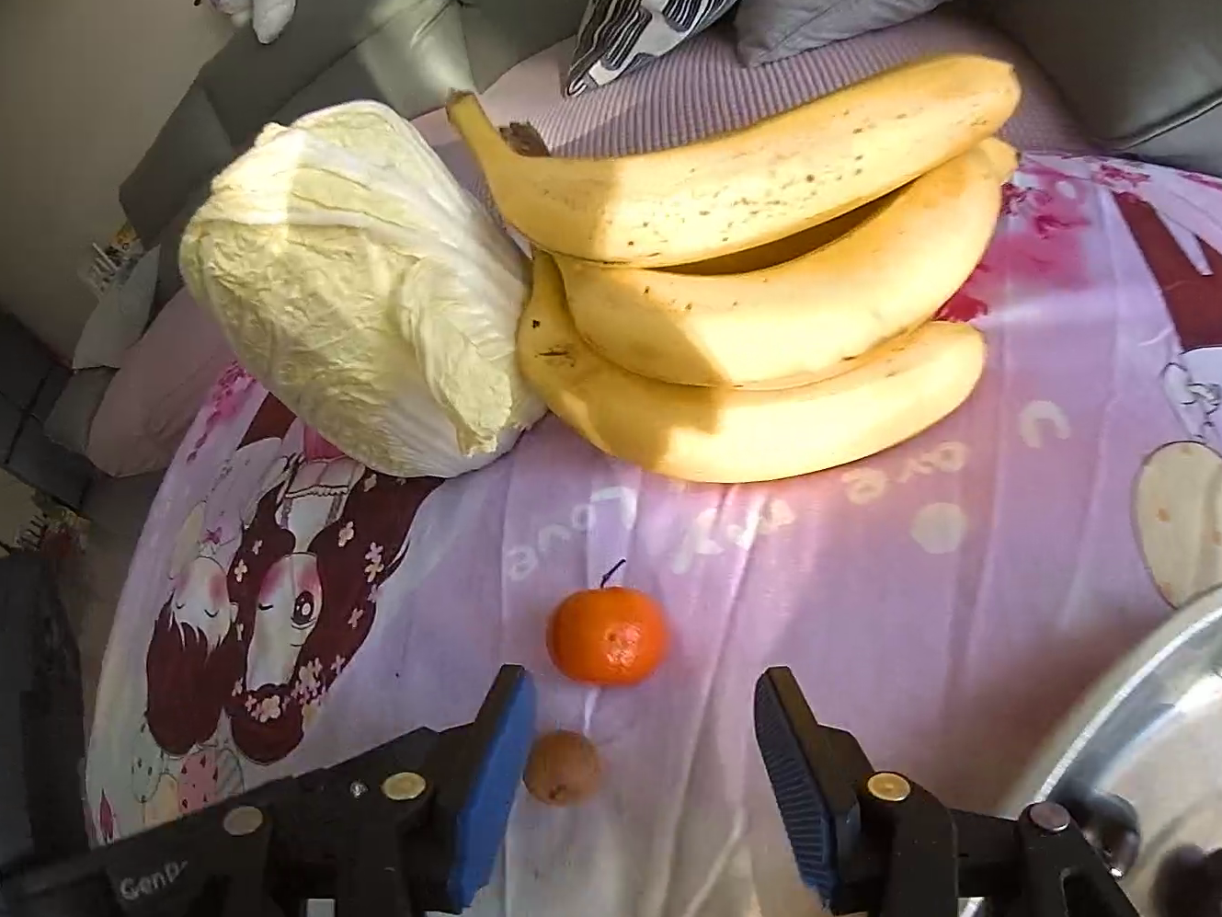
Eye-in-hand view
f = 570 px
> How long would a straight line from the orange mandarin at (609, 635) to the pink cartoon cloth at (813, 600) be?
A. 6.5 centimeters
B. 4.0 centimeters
A.
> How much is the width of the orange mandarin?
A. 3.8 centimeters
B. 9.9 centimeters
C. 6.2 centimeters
A.
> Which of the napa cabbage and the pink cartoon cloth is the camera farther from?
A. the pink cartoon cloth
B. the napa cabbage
A.
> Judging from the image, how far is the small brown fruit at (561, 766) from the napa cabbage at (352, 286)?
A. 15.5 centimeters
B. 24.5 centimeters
A.
